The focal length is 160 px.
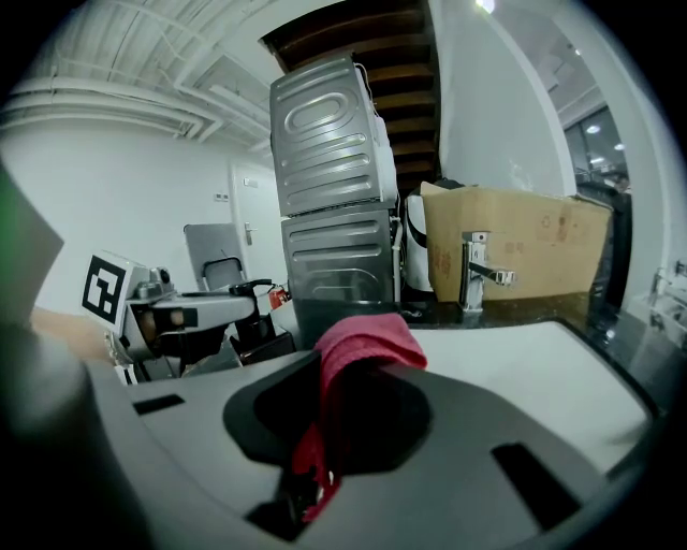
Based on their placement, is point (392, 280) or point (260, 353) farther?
point (392, 280)

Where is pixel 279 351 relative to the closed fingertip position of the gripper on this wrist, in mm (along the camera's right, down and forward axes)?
(-58, 37, 64)

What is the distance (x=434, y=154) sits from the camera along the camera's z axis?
1.463m

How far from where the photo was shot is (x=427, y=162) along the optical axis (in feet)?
5.383

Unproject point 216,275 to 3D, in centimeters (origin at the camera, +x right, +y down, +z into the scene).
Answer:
(-126.7, 1.9, 149.2)

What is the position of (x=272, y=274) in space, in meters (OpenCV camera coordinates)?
(-1.046, 0.012, 2.554)

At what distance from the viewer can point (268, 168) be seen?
239.4 centimetres

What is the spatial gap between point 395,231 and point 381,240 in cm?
8.5

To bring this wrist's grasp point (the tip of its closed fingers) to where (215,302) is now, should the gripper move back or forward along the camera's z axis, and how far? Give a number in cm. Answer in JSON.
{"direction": "forward", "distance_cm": 2.7}

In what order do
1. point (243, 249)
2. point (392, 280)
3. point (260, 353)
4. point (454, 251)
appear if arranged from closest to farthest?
point (260, 353) < point (454, 251) < point (392, 280) < point (243, 249)

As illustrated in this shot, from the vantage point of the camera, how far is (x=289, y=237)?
74.5 centimetres

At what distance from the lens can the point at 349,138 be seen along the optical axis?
1.765ft

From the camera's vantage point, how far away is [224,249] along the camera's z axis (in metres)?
1.613

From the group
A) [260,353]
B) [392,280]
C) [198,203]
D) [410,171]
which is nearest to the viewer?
[260,353]

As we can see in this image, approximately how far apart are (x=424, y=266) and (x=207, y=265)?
1.982 m

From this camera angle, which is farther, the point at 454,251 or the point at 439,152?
the point at 439,152

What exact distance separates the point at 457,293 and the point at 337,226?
1.630ft

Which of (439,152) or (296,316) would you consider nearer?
(296,316)

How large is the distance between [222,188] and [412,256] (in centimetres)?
233.9

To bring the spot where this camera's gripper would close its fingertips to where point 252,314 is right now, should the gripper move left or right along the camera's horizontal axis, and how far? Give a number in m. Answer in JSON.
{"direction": "left", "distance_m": 0.083}

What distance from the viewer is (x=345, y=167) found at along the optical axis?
1.893ft

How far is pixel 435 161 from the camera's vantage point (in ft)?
5.114

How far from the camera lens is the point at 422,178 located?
187.5 centimetres

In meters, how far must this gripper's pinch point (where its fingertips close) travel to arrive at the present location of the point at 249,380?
0.056

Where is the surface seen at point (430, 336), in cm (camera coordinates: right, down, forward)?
(17.5, 11.6, 26.2)

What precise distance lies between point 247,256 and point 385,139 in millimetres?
2154

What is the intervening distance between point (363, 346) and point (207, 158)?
2.567 m
